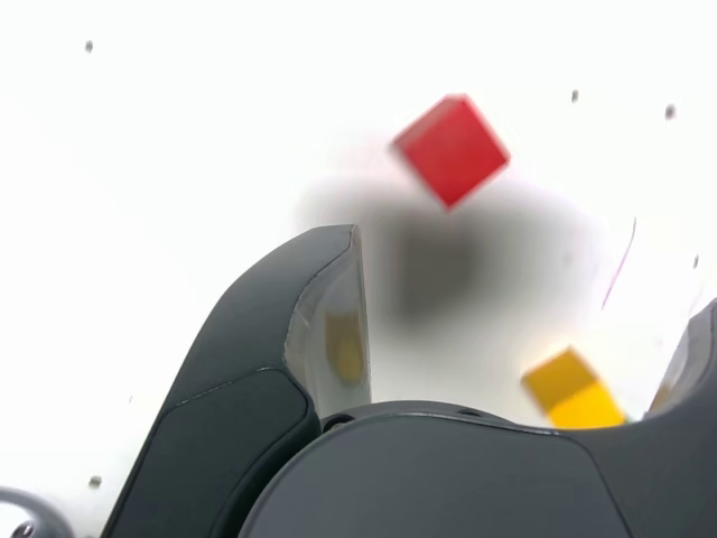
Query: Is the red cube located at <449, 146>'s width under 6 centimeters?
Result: Yes
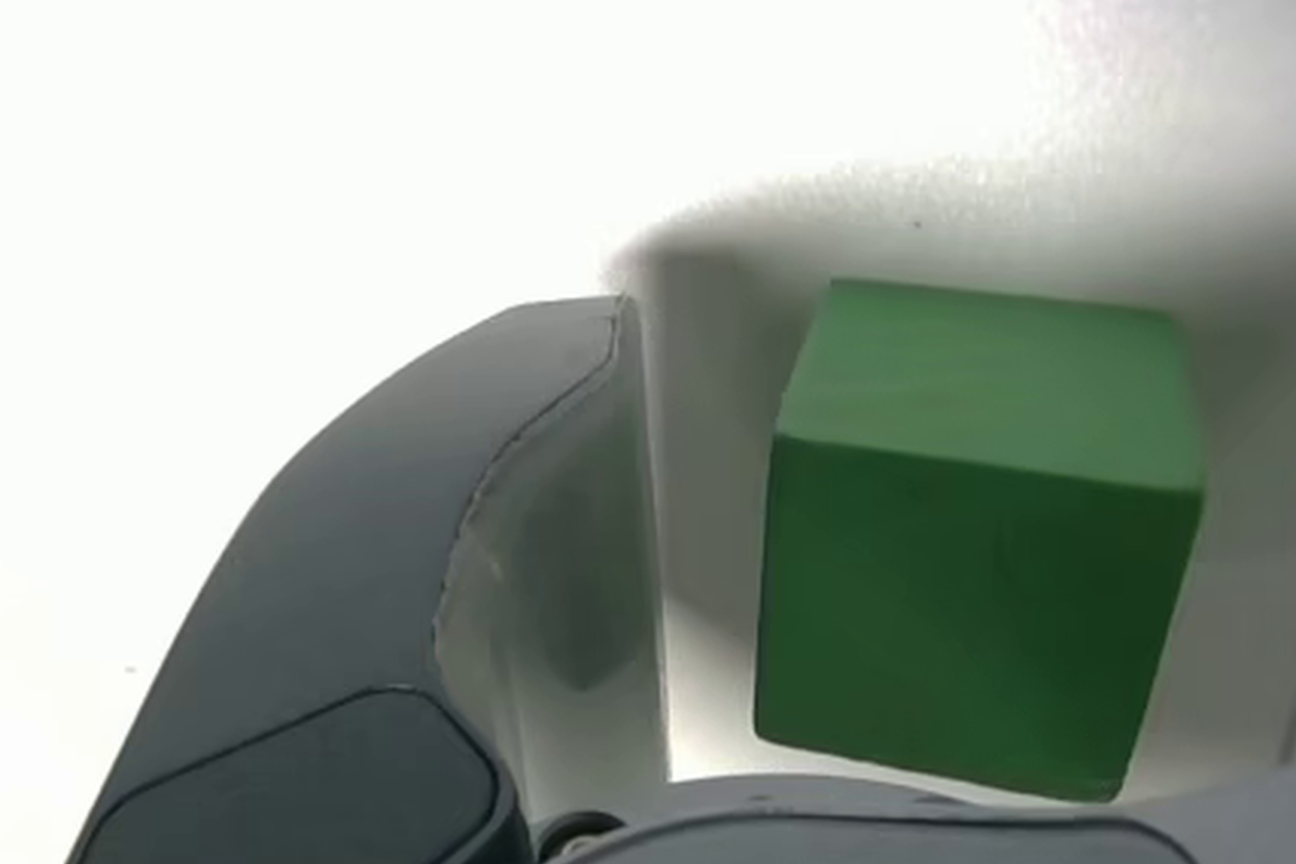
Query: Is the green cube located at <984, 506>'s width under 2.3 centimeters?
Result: No
